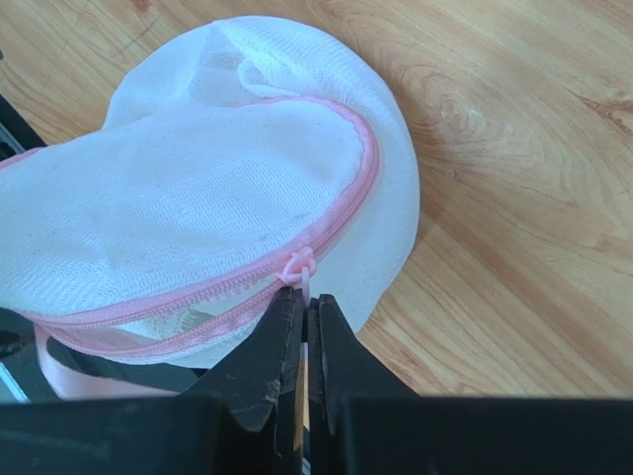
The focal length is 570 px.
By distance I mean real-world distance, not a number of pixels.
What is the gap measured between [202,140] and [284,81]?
0.092 meters

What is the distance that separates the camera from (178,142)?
0.169 meters

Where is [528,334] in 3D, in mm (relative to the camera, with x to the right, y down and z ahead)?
(89, 41, 238)

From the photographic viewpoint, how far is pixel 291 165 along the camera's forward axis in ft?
0.533

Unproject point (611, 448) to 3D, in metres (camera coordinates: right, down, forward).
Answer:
(0.017, 0.012, 0.032)

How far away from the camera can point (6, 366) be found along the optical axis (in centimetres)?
39.4

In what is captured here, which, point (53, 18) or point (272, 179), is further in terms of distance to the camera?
point (53, 18)

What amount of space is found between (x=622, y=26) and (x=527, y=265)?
0.326ft

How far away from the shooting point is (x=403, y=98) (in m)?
0.259

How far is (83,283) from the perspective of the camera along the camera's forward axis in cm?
14.2

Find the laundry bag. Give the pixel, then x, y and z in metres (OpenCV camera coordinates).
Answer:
(192,208), at (-0.033, -0.008, 0.152)

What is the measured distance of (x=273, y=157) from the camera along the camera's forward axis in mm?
165

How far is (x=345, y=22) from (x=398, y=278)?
12.4 centimetres

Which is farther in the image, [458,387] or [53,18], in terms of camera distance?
[53,18]

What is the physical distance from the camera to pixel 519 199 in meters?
0.238

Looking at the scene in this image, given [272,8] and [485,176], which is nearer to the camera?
[485,176]

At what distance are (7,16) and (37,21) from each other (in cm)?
3.3

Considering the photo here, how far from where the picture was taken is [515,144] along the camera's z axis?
0.780 feet
